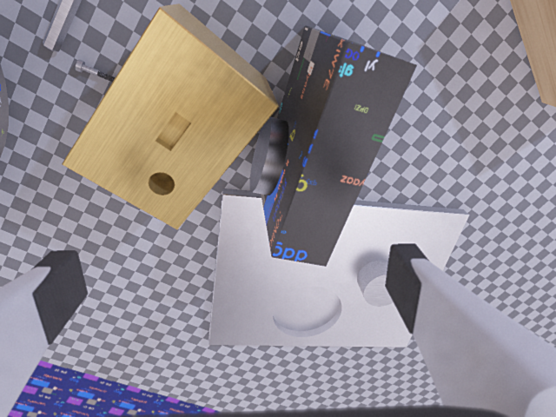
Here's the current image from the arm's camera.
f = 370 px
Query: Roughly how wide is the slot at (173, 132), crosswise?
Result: Around 0.7 centimeters.
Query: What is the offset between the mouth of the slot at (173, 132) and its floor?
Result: Around 0.5 centimeters.
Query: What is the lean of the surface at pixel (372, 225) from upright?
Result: Around 90 deg.
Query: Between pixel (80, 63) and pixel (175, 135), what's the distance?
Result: Around 7.4 centimeters.
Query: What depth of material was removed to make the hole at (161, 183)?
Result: Around 1.4 centimeters.
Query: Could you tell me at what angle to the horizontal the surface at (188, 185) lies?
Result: Around 0 deg.
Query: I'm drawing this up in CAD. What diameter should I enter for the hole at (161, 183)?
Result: Around 1.1 centimeters.
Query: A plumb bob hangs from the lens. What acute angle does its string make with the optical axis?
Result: Around 31 deg.
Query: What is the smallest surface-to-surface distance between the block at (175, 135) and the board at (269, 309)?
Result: Around 2.2 centimeters.
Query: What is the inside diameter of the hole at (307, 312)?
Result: Around 5.4 centimeters.
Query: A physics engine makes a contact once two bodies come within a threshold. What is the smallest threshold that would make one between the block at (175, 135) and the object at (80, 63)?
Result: Around 0.3 centimeters.
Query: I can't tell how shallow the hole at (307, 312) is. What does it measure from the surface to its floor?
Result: Around 0.6 centimeters.
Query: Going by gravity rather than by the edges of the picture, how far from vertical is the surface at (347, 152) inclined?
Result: Around 90 deg.
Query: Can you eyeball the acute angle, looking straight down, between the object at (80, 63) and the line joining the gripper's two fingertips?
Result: Around 25 deg.
